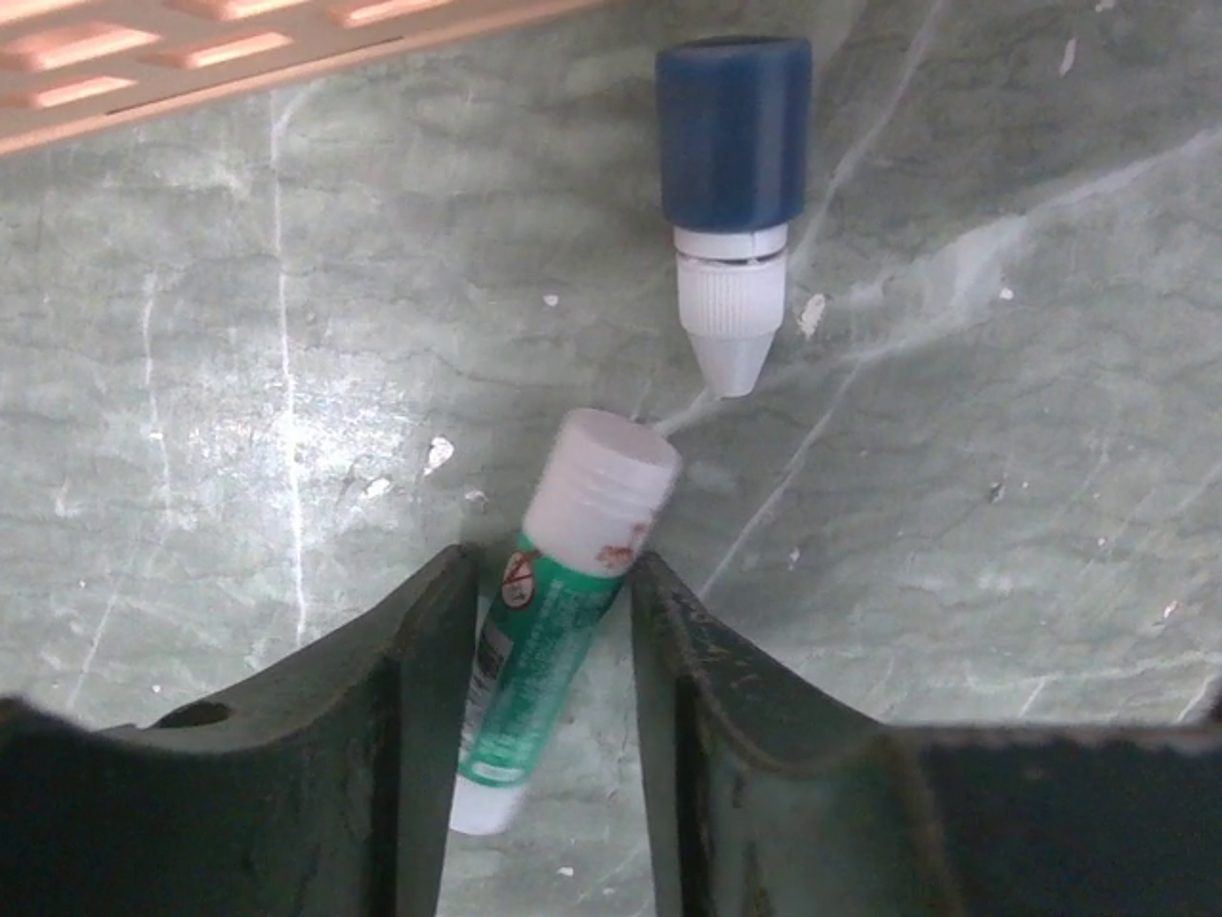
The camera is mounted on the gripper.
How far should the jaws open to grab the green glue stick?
0.7 inches.
